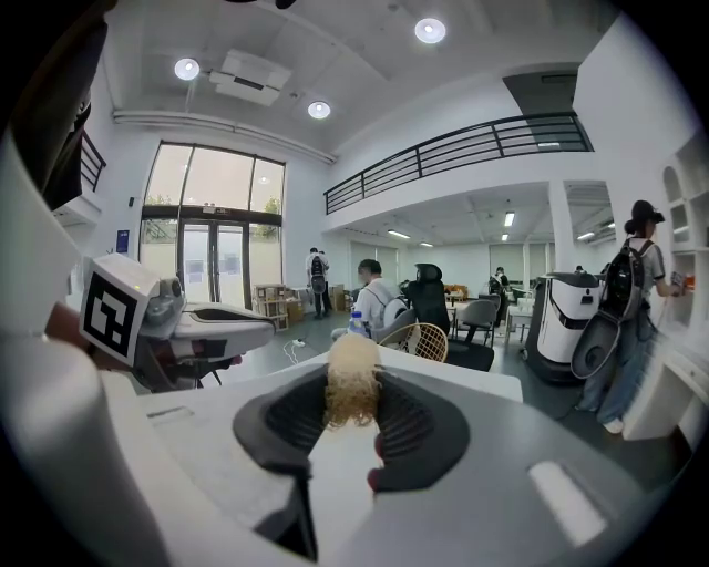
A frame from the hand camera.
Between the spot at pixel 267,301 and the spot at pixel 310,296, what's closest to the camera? The spot at pixel 267,301
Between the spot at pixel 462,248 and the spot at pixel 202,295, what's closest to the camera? The spot at pixel 202,295
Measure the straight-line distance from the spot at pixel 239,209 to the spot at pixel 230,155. Approximately 1.67m
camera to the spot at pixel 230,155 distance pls Approximately 3.19m
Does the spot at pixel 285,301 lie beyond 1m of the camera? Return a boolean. True
